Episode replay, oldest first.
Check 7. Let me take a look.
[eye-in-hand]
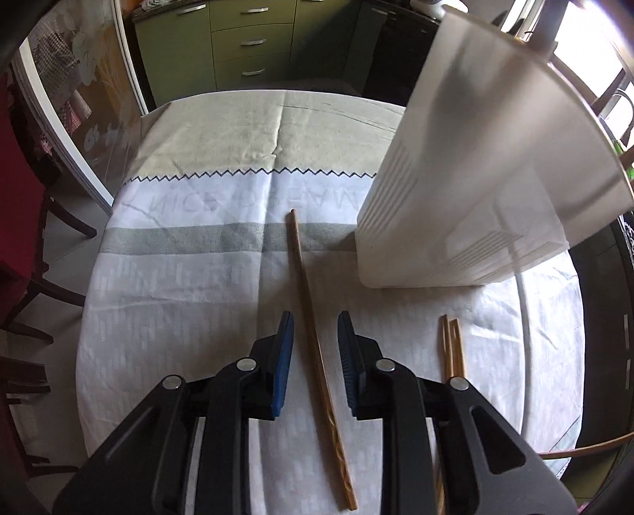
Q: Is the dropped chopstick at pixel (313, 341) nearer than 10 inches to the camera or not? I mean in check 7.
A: yes
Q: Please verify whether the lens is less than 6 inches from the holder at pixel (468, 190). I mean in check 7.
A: yes
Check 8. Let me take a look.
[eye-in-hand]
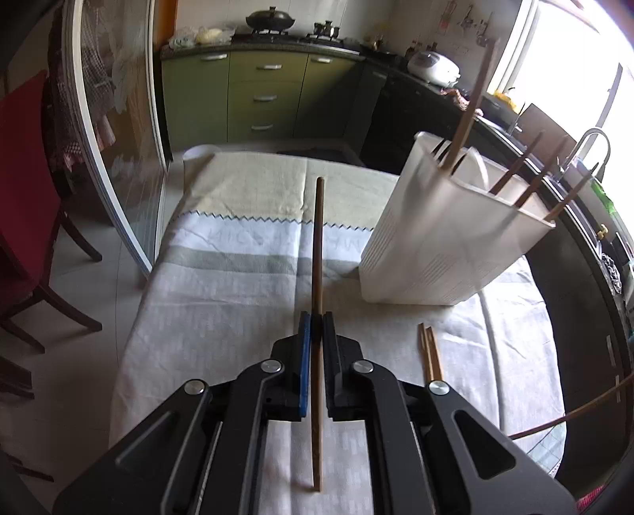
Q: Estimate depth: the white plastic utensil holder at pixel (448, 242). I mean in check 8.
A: 6.0 inches
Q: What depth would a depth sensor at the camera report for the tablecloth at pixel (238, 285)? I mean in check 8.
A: 8.9 inches
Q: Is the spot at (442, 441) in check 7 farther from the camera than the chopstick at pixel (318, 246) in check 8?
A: no
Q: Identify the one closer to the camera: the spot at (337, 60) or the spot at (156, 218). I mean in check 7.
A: the spot at (156, 218)
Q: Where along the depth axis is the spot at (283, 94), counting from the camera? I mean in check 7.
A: 9.6 inches
